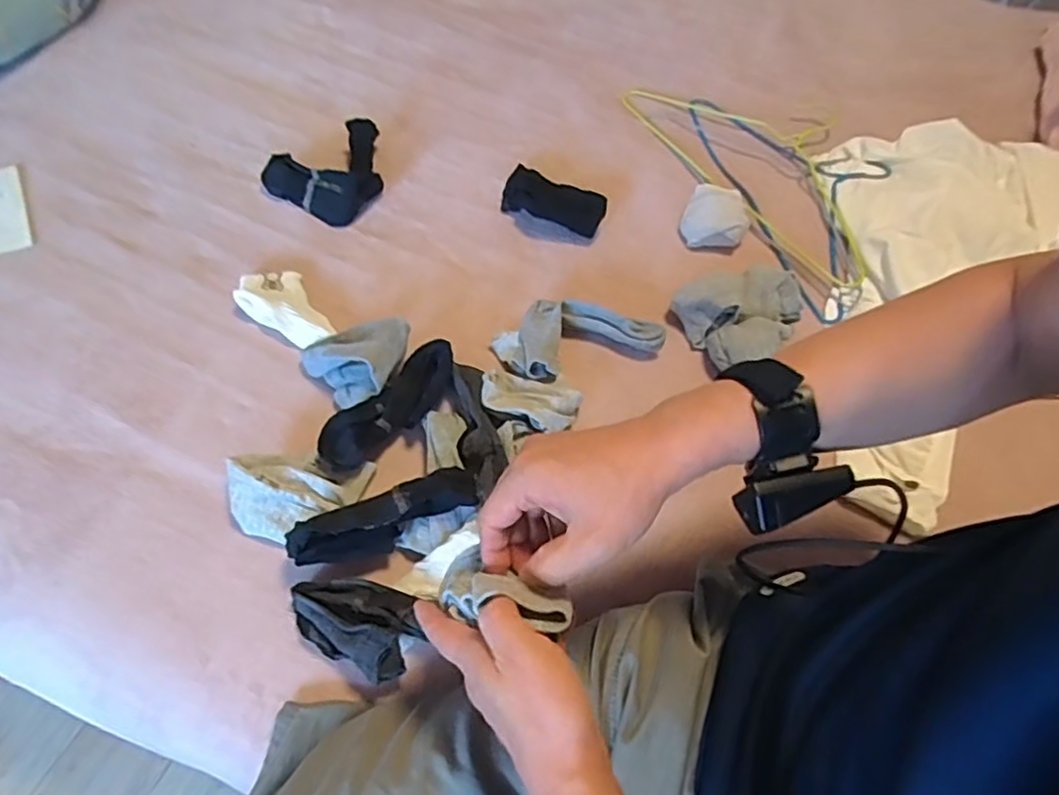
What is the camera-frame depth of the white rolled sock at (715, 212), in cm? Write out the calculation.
Opposite edges: (679, 221), (752, 221)
Real size across the view: about 8.9 cm
Size in the image = 752 - 679 = 73 px
Focal length: about 650 px
Depth = focal length * real size / size in the image = 650 * 8.9 / 73 = 79.2 cm
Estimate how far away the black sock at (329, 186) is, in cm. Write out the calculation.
Opposite edges: (260, 178), (381, 178)
Real size across the view: about 14.9 cm
Size in the image = 381 - 260 = 121 px
Depth = focal length * real size / size in the image = 650 * 14.9 / 121 = 80.0 cm
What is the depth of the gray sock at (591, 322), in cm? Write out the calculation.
Opposite edges: (502, 364), (662, 325)
Real size across the view: about 17.4 cm
Size in the image = sqrt((662 - 502)^2 + (364 - 325)^2) = 165 px
Depth = focal length * real size / size in the image = 650 * 17.4 / 165 = 68.5 cm
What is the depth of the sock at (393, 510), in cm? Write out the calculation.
Opposite edges: (287, 555), (476, 485)
Real size across the view: about 17.2 cm
Size in the image = sqrt((476 - 287)^2 + (555 - 485)^2) = 202 px
Depth = focal length * real size / size in the image = 650 * 17.2 / 202 = 55.3 cm
